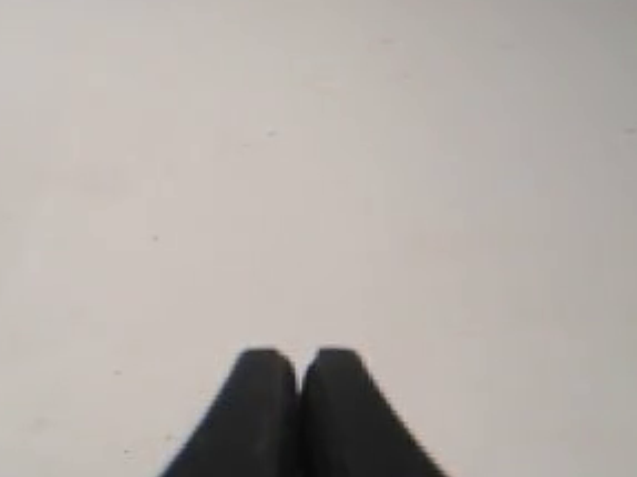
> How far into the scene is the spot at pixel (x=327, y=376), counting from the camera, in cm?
Roughly 11.0 cm.
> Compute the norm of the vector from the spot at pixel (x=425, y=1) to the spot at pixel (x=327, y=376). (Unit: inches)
Around 21.0 in, point to point.
